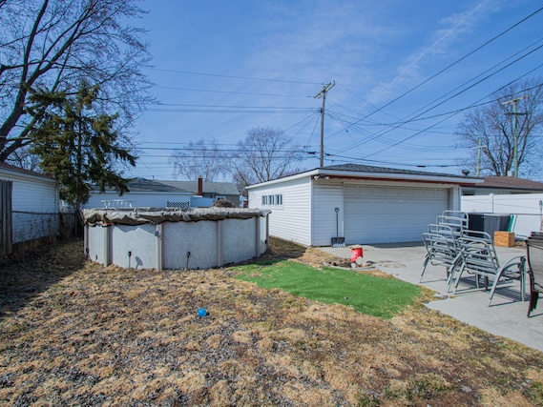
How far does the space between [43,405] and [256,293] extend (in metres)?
2.97

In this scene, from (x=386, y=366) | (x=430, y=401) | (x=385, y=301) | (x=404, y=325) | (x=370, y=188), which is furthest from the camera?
(x=370, y=188)

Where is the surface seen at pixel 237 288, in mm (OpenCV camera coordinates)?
(-576, 1422, 4937)

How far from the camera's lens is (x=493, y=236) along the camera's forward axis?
446 inches

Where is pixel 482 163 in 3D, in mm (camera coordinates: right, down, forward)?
(20931, -3969, 29692)

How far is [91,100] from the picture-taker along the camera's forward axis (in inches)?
520

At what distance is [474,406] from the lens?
2075 millimetres

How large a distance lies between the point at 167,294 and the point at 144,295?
352 millimetres

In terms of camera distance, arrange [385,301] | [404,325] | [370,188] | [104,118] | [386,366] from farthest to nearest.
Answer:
[104,118]
[370,188]
[385,301]
[404,325]
[386,366]

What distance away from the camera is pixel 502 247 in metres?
10.7

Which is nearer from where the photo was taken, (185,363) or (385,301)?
(185,363)

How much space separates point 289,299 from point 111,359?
2381 mm

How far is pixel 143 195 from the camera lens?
20.6 metres

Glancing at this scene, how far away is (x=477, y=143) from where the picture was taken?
2789 cm

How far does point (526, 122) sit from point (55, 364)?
34.3 meters

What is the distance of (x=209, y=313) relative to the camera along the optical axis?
379 cm

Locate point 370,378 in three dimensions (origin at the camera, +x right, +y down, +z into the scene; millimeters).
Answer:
(792, 1404, 2375)

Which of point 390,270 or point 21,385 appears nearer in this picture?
point 21,385

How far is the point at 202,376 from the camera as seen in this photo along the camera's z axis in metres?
2.37

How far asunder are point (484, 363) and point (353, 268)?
154 inches

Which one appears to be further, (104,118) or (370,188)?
(104,118)

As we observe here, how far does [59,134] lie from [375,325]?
14239mm

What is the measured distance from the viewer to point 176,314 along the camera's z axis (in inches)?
149
